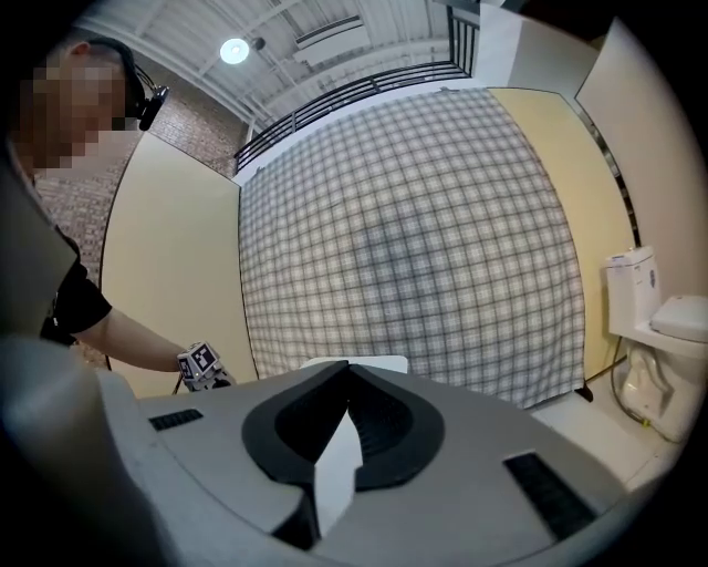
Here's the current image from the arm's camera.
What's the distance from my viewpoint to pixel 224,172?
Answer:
Roughly 88.8 in.
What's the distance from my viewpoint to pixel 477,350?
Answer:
Roughly 21.9 in.
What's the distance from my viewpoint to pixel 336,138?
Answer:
Roughly 31.1 in.
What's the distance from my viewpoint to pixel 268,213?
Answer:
Roughly 38.4 in.
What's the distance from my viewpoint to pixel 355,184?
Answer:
Roughly 29.3 in.
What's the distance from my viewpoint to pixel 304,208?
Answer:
Roughly 33.4 in.
